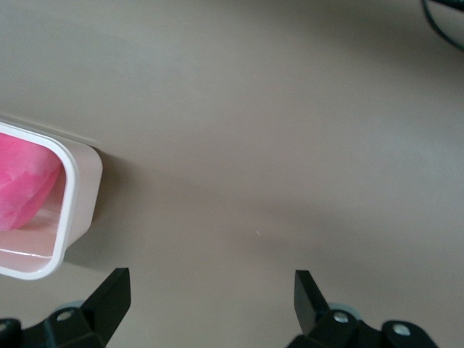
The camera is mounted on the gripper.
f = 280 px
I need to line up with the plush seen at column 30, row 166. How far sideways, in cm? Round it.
left by 32 cm
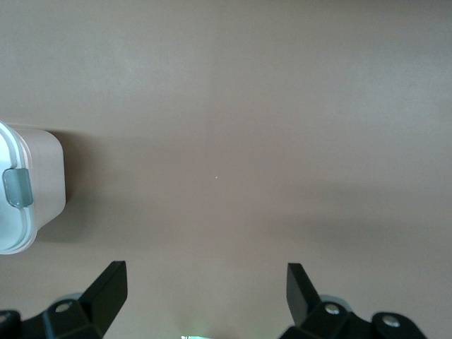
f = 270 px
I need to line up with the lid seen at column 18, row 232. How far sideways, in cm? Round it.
left by 33 cm
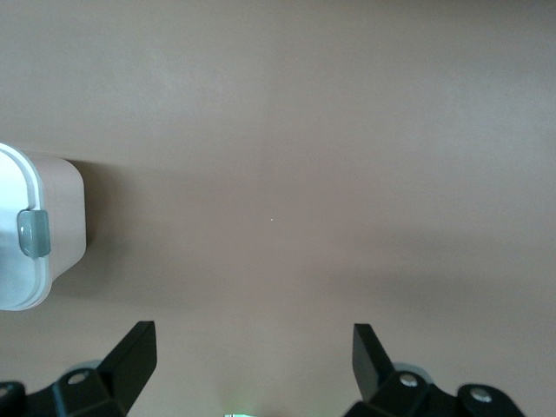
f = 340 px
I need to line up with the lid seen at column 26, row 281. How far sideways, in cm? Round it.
left by 33 cm
